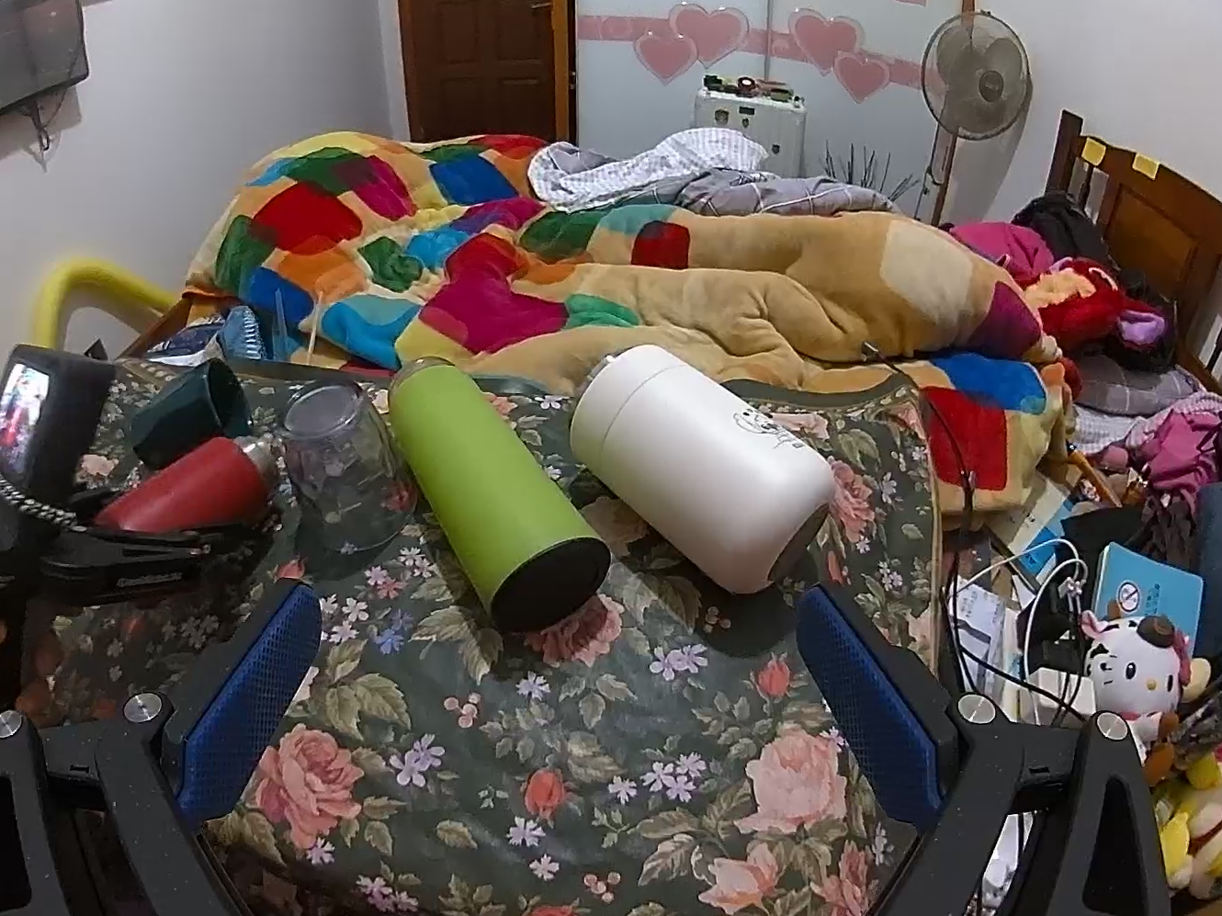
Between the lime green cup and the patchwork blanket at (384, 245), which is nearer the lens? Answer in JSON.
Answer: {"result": "lime green cup"}
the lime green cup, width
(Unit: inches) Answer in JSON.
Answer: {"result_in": 2}
